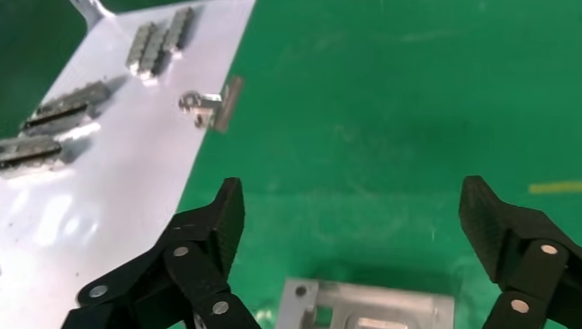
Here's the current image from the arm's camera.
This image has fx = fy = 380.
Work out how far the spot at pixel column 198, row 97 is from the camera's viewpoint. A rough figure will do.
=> approximately 44cm
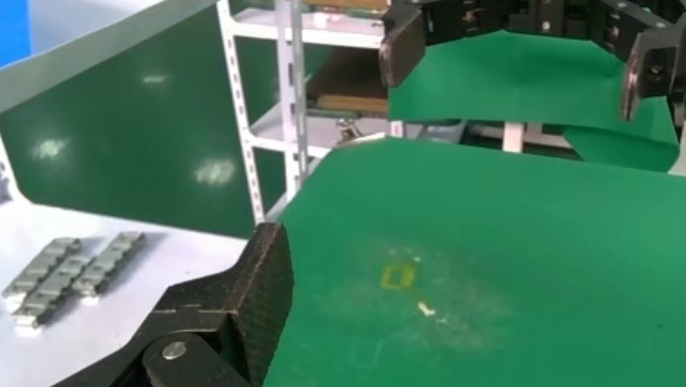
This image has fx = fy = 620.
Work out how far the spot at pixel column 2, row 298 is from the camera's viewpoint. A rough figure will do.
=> approximately 82cm
